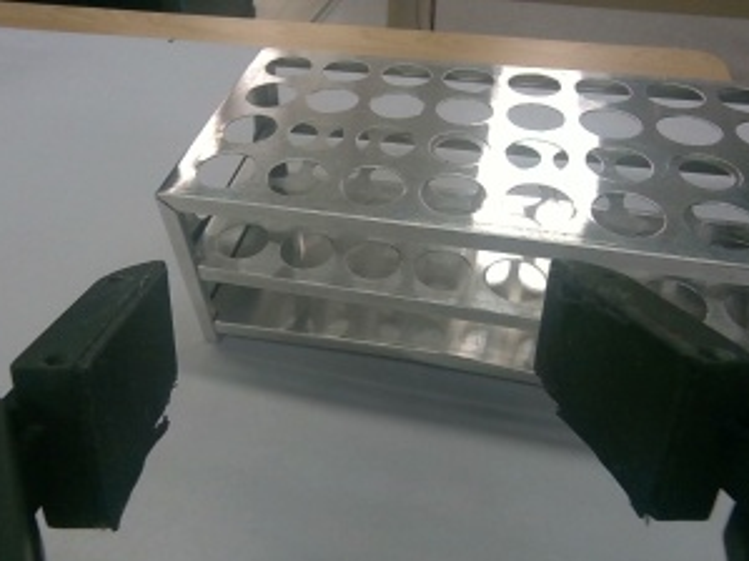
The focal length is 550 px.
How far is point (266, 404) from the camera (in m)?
0.198
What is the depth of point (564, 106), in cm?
18.3
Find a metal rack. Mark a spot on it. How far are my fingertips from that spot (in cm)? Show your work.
Where the fingertips would meet: at (360, 342), depth ≈ 11.2 cm
Metal rack: at (382, 189), depth ≈ 15.8 cm
Ahead = object depth − fingertip depth = 15.8 − 11.2 = 4.6 cm
Right of the fingertips ≈ 1.0 cm
Down from the fingertips ≈ -4.1 cm
Total distance = √(ahead² + right² + down²) = √(4.6² + 1.0² + (-4.1)²) = 6.2 cm
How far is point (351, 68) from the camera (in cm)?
21.5
